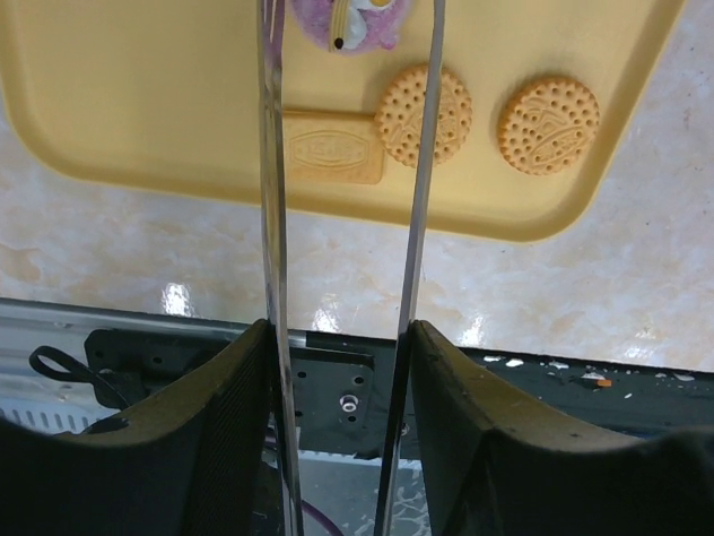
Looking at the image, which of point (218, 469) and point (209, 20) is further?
point (209, 20)

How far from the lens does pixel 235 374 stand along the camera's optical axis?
9.8cm

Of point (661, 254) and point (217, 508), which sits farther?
point (661, 254)

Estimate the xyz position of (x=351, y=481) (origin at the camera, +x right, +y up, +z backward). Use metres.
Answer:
(-0.005, -0.181, -0.414)

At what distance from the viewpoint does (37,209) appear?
280mm

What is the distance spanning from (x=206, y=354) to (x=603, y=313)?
0.266m

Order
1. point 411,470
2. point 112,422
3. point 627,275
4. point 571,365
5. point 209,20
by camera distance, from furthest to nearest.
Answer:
1. point 411,470
2. point 571,365
3. point 627,275
4. point 209,20
5. point 112,422

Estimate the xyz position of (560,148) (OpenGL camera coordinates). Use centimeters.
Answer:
(10.3, 6.0, -24.9)

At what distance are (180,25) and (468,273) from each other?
0.685 feet

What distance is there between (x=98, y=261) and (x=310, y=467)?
0.235m

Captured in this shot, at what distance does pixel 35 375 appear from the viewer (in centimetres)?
34.7

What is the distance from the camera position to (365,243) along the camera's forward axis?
29.5 cm

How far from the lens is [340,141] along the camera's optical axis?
0.250m

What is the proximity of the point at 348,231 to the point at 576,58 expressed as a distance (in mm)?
146

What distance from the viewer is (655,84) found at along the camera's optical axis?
0.805 ft

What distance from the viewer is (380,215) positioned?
0.279 meters

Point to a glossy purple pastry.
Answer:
[357, 18]

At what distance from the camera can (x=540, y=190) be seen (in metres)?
0.273

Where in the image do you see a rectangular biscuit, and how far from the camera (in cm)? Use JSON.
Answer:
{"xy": [331, 148], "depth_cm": 25.2}
